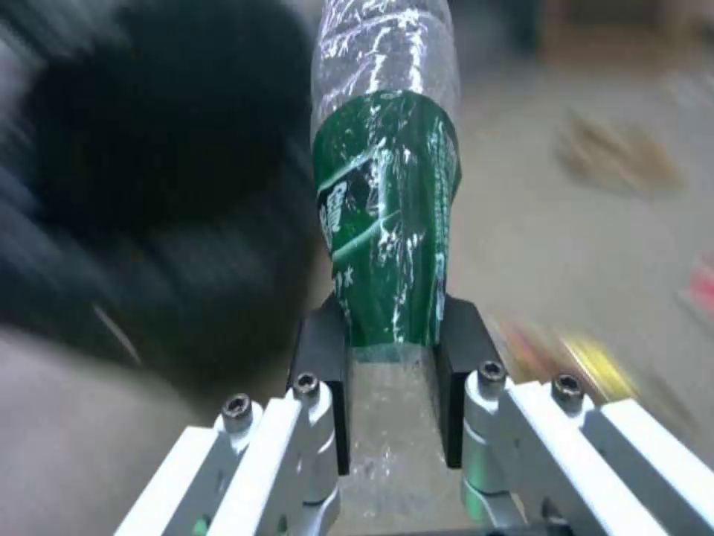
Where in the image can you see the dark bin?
(149, 185)

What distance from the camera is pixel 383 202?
107 mm

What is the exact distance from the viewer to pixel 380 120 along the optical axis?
110 millimetres

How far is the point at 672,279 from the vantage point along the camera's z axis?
537 millimetres

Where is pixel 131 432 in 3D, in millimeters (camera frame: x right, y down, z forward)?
(-303, 171, 487)

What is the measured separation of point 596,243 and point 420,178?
2.167 feet

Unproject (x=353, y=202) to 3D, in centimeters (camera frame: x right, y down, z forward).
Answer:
(-0.1, -1.4, 11.0)

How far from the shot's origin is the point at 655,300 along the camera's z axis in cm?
51.0

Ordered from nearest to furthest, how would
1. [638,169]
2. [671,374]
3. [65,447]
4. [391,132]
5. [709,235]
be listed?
[391,132], [671,374], [65,447], [709,235], [638,169]

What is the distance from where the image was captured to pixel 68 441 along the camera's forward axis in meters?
0.49

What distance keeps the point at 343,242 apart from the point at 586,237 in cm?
68.4

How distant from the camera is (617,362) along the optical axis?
0.44 meters

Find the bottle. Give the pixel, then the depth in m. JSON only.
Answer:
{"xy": [383, 209], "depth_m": 0.107}

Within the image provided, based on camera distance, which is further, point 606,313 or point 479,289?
point 479,289

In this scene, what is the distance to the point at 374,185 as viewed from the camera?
108 mm

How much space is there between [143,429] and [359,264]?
50.6 centimetres

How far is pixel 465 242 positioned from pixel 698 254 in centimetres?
35.4

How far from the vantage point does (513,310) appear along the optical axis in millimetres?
545

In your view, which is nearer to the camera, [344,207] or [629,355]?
[344,207]
